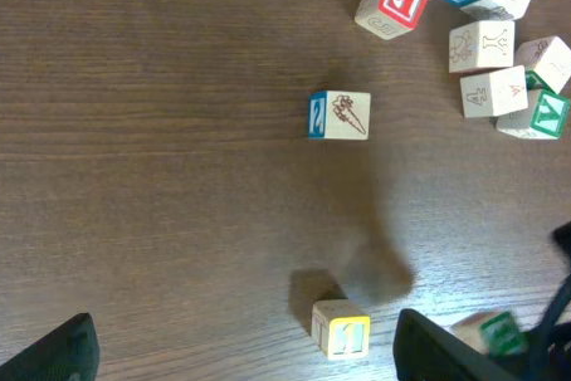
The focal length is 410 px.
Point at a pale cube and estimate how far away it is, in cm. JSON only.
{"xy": [481, 42], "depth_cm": 27.5}
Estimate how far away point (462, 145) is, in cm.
31.8
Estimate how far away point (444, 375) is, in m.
0.073
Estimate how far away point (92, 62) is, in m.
0.249
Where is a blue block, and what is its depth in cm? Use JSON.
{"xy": [318, 98], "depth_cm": 26.5}
